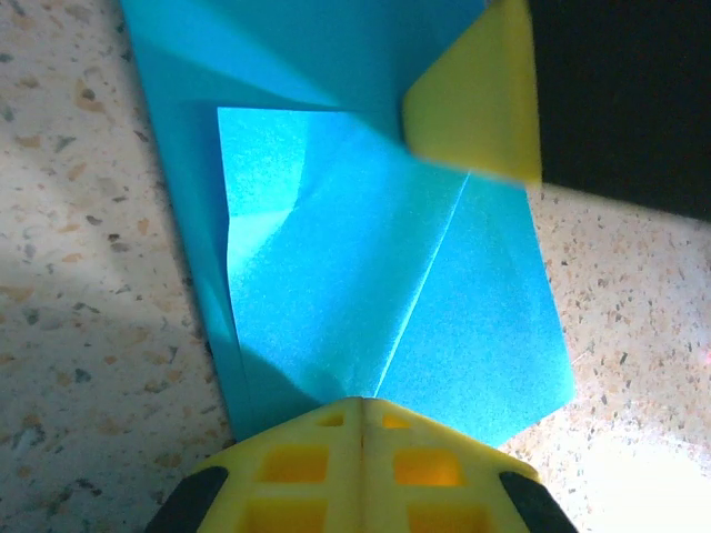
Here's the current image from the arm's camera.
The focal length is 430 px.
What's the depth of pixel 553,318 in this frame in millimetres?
131
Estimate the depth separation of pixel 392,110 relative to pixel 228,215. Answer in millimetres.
21
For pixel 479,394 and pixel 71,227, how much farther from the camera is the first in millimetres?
43
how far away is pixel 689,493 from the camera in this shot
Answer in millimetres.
166
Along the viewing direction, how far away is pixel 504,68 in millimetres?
76
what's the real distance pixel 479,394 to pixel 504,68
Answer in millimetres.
79
